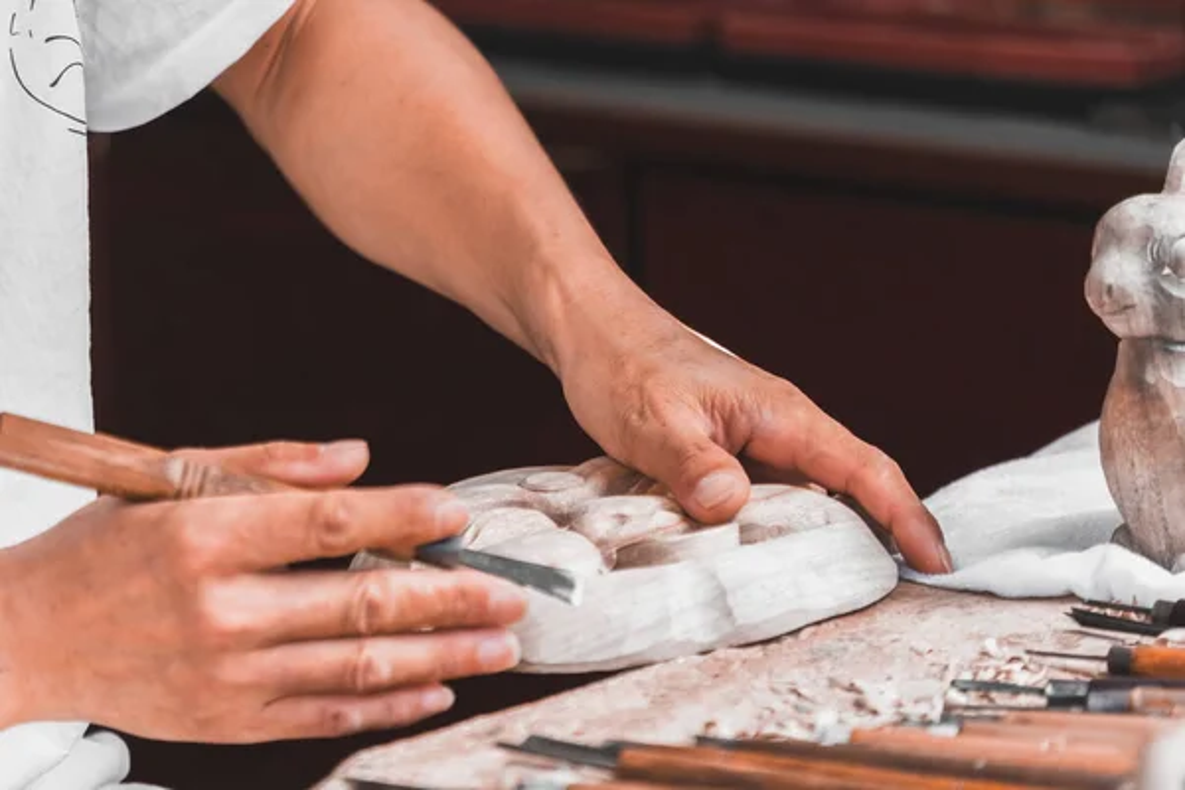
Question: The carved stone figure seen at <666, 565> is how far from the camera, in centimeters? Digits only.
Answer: 134.1

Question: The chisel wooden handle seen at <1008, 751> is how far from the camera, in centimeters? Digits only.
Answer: 113.7

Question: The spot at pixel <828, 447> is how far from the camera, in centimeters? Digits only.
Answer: 144.6

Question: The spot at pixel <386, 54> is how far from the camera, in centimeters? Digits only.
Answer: 171.1

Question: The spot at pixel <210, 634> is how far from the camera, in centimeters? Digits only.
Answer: 122.8

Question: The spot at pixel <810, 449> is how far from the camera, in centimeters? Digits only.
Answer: 145.0

